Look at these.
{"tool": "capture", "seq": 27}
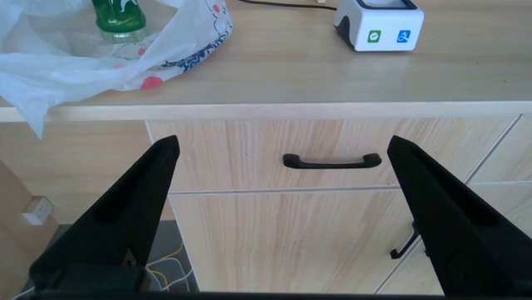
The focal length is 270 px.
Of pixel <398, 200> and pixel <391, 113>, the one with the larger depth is pixel <398, 200>.
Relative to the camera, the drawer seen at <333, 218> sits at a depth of 47.0 cm.
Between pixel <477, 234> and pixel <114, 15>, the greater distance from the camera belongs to pixel <114, 15>.
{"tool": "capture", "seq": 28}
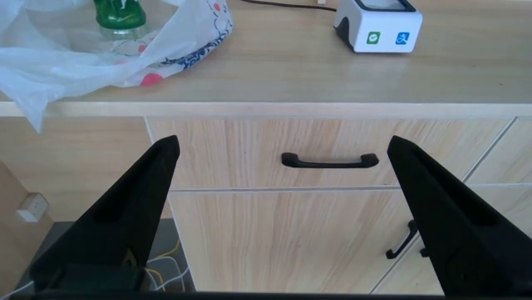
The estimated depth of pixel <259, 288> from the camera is 67.0 cm.
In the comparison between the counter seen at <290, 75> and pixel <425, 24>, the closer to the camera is the counter seen at <290, 75>.
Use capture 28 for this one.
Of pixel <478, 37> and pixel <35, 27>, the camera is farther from pixel <478, 37>.
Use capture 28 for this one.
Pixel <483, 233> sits 7.7 cm from the camera.
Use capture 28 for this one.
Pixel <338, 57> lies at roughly 40.3 cm from the camera.
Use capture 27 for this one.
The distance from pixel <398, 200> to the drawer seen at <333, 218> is 10.7 cm.
